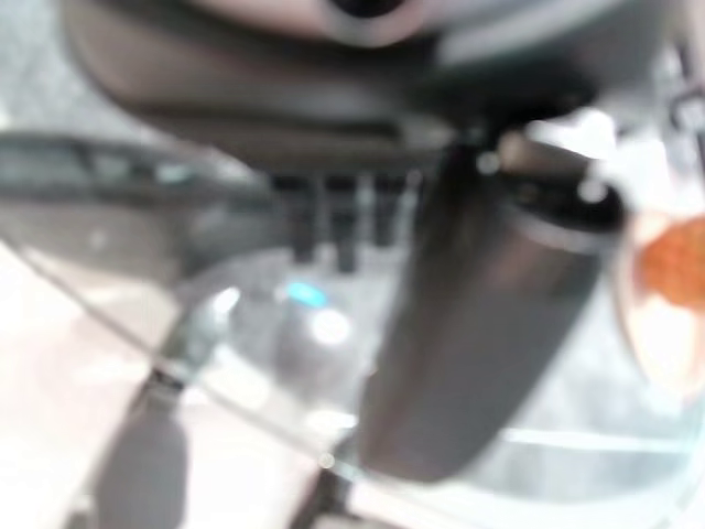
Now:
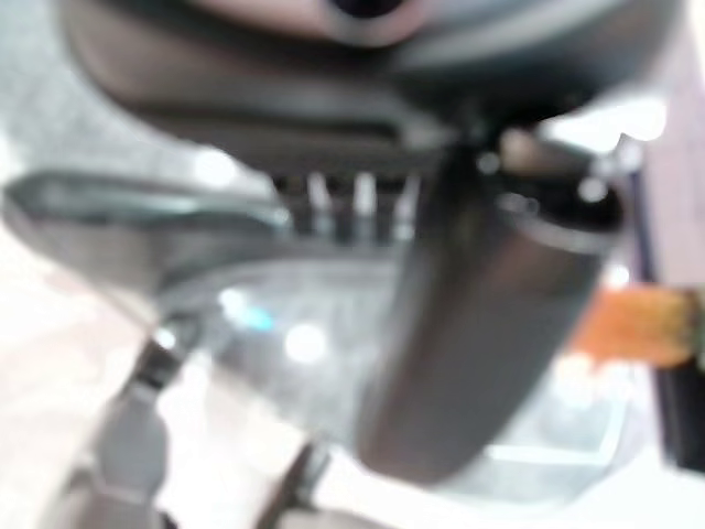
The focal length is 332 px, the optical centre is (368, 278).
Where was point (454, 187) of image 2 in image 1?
on the gripper
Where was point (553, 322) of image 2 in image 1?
on the gripper
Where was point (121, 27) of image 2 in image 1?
on the gripper
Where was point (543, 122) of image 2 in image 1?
on the gripper
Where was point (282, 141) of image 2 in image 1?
on the gripper
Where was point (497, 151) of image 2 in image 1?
on the gripper
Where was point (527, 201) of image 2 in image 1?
on the gripper
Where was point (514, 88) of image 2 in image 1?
on the gripper
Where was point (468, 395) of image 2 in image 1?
on the gripper
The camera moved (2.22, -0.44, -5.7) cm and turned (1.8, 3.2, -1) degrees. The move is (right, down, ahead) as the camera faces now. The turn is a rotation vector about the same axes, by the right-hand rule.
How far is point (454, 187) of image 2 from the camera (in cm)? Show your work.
Same point in image 1: it moves with the camera, so can't triangulate
Depth ≈ 5.5 cm
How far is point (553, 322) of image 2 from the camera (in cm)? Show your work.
Same point in image 1: it moves with the camera, so can't triangulate
Depth ≈ 5.0 cm
